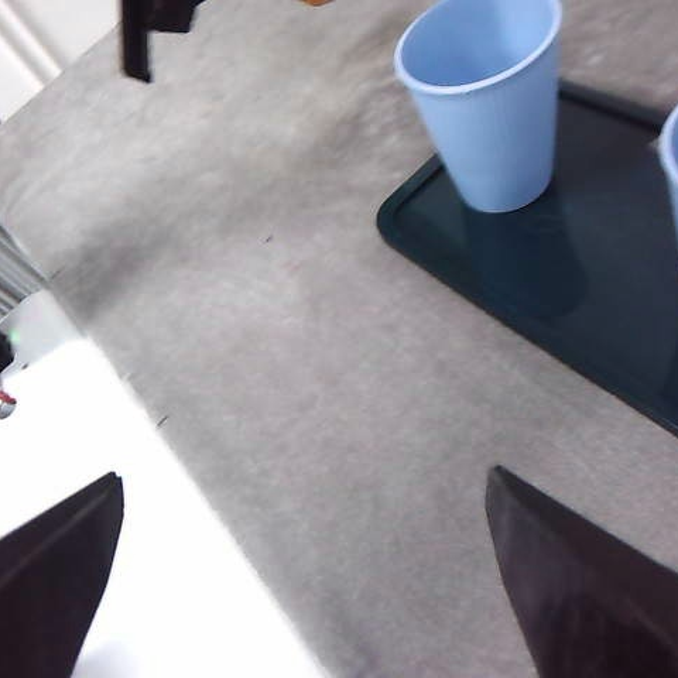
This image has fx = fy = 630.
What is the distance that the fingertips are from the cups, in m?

roughly 0.253 m

